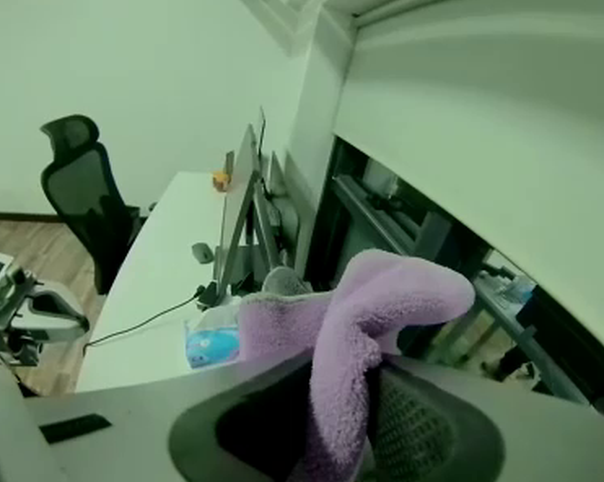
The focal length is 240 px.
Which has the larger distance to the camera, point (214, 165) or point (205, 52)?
Of point (214, 165) and point (205, 52), the more distant from the viewpoint is point (214, 165).
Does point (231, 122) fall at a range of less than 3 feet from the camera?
No
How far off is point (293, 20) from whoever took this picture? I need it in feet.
Measured from the camera, point (293, 20) is 5.1 feet away.
